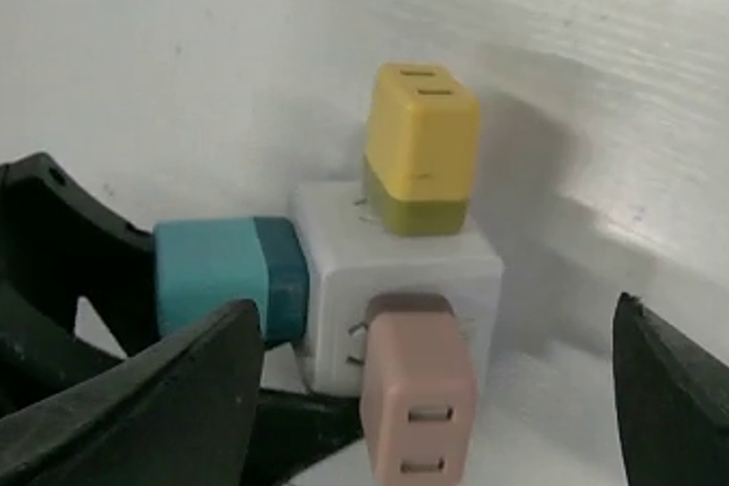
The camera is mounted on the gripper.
If you crop this photo a little at a time from the bottom edge, which of the white cube socket located at (362,263) or the pink plug located at (418,403) gets cut off first?
[A] the pink plug
[B] the white cube socket
[A]
If you cropped rows off the top of the photo one at a time, which of the pink plug located at (418,403) or the teal plug located at (213,263) would disappear first?
[A] the pink plug
[B] the teal plug
[B]
An instruction says 'move ___ from the teal plug located at (213,263) to reach the white cube socket located at (362,263)' in the camera's view. Which word would make it wrong, right or left?
[A] right
[B] left
[B]
If a strip of tape covers one side edge of the picture far enough to hide the teal plug located at (213,263) but not the pink plug located at (418,403), which edge is it on: left or right?
[A] left
[B] right
[A]
